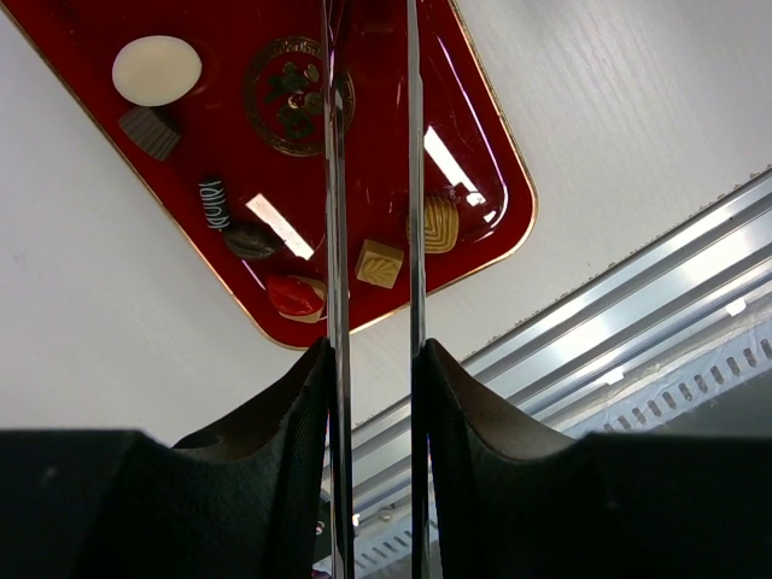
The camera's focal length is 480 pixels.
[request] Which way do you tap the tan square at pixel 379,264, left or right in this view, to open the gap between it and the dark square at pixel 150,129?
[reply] Right.
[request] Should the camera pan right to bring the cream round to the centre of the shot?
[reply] No.
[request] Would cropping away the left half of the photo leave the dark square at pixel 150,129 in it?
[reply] No.
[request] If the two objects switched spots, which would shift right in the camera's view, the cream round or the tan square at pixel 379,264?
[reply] The cream round.
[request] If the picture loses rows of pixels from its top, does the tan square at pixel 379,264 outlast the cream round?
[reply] Yes.
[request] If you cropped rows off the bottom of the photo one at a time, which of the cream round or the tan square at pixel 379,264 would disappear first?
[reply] The tan square.
